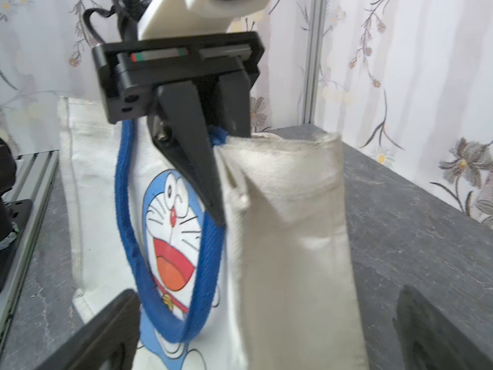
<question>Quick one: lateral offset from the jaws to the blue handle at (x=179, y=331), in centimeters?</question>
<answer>From here, 5.8 cm to the left.</answer>
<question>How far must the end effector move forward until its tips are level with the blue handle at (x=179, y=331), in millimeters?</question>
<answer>Estimated 54 mm.</answer>
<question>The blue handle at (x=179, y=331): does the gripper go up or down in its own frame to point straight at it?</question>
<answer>Move down.</answer>
